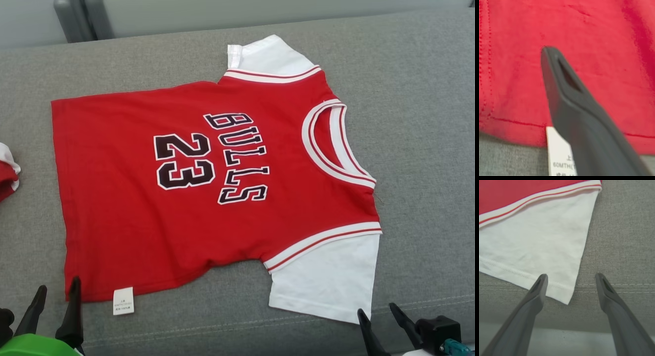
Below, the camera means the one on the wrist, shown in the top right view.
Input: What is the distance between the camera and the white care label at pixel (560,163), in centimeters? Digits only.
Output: 15
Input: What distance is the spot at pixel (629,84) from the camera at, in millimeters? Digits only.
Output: 192
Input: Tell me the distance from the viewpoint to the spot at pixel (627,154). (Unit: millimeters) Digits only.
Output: 76
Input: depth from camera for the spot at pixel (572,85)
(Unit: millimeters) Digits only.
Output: 93
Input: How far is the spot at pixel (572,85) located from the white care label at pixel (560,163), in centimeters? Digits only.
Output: 7
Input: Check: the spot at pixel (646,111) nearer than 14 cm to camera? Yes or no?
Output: no
